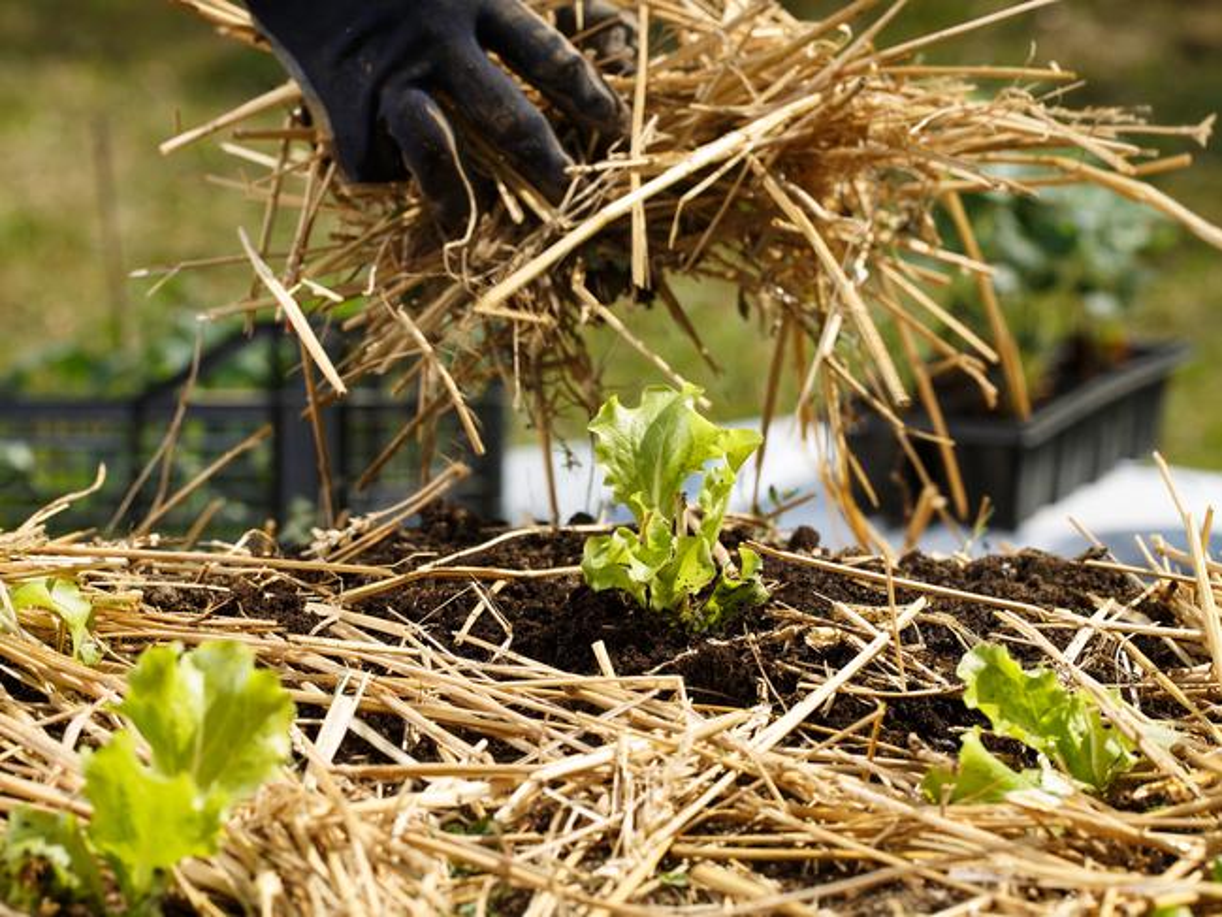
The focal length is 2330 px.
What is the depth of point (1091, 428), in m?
1.922
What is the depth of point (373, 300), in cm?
107.7
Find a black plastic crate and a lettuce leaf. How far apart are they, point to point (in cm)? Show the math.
Black plastic crate: pixel (1030, 443), depth ≈ 176.2 cm
Lettuce leaf: pixel (187, 754), depth ≈ 77.8 cm
Gap in the image plane ≈ 47.3 cm
Depth gap = 176.2 - 77.8 = 98.4 cm
Total distance = √(gap in the image plane² + depth gap²) = √(47.3² + 98.4²) = 109.2 cm
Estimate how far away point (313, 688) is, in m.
0.885
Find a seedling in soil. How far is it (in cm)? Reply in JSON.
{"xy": [667, 513], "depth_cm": 95.1}
